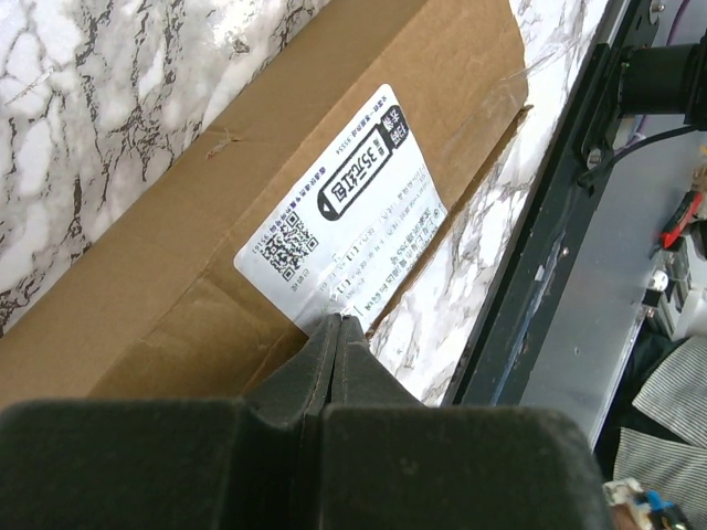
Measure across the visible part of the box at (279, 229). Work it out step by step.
Real size ~ 9.5 cm
Edge pixels: (192, 145), (372, 319)
Size in the image = sqrt((372 - 192)**2 + (319 - 145)**2) = 250 px
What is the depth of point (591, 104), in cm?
41.8
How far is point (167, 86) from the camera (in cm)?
15.9
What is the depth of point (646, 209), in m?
0.653
